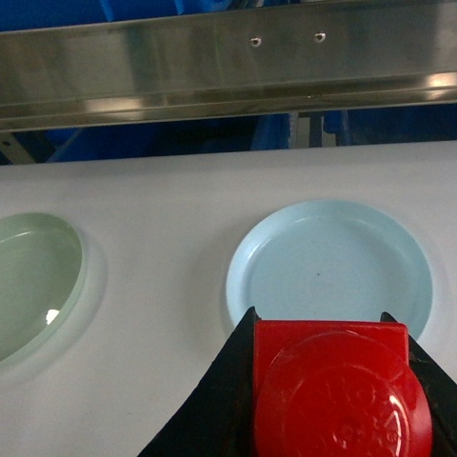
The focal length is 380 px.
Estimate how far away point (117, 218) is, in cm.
43.0
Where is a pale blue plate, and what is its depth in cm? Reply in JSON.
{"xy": [329, 262], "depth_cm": 36.4}
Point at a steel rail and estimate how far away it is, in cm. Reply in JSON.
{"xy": [276, 62], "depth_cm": 34.6}
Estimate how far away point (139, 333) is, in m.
0.343
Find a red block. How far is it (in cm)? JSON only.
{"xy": [338, 390], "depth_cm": 6.1}
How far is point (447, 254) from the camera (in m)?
0.361
